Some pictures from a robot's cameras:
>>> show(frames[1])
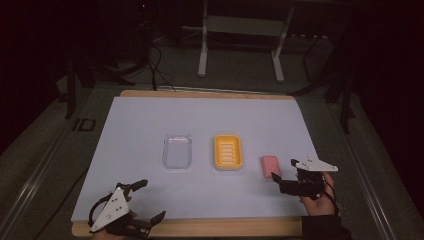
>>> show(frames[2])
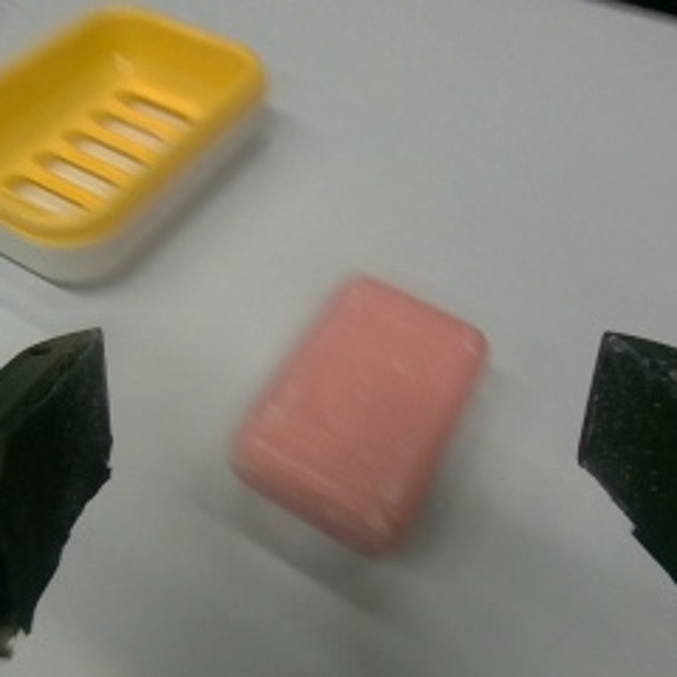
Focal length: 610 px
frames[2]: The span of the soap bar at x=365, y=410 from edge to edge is 4.9 cm.
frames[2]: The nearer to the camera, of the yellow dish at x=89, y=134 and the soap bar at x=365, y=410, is the soap bar.
